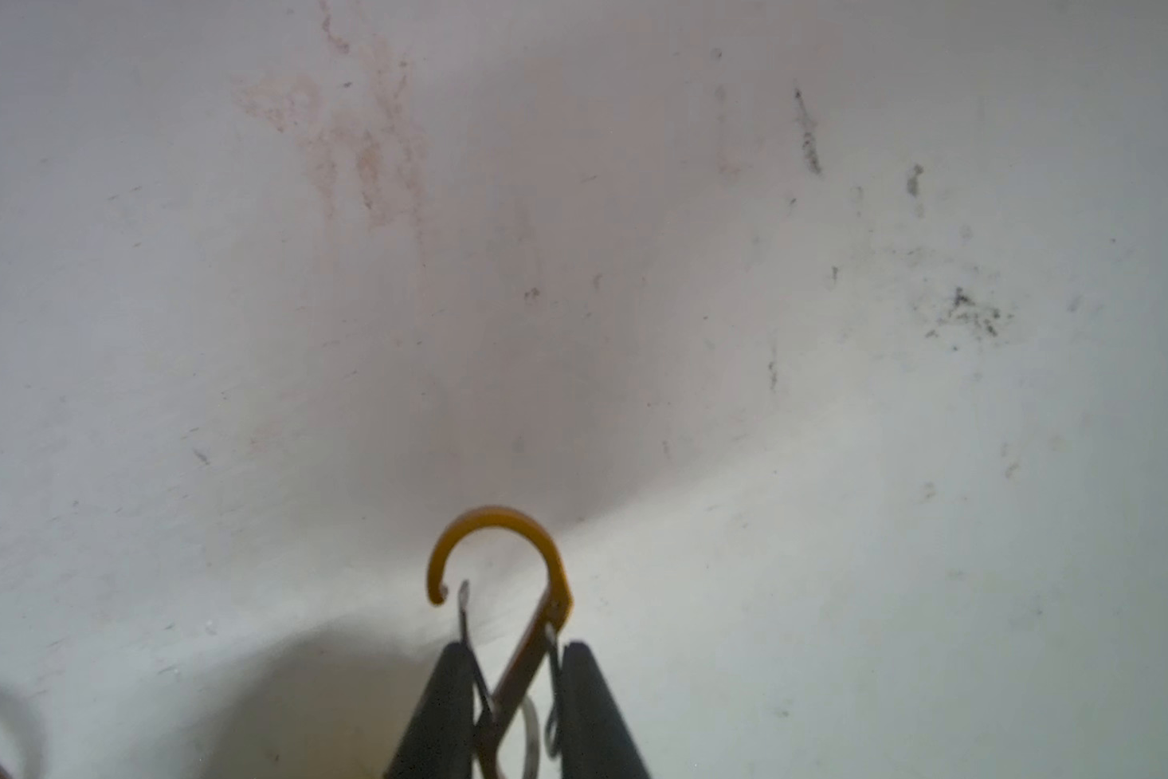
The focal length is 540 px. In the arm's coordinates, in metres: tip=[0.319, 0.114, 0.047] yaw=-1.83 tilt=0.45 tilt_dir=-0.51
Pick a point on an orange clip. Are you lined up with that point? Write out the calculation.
Orange clip: pixel (496, 521)
Where the gripper would land: (498, 583)
Gap right in the image ≈ -0.001 m
Gap up in the image ≈ 0.014 m
Image right, in the arm's axes = (cos(yaw), sin(yaw)) = (cos(-1.83), sin(-1.83)) = (-0.256, -0.967)
Image up, in the arm's axes = (-sin(yaw), cos(yaw)) = (0.967, -0.256)
Move = gap right · image right + gap up · image up = -0.001 · (-0.256, -0.967) + 0.014 · (0.967, -0.256) = (0.014, -0.003) m
Target = tip + move = (0.319, 0.114) + (0.014, -0.003) = (0.333, 0.111) m
Distance to move = √(0.014² + (-0.003)²) = 0.014 m
Lined up (within 0.02 m)? 0.014 < 0.02, so yes
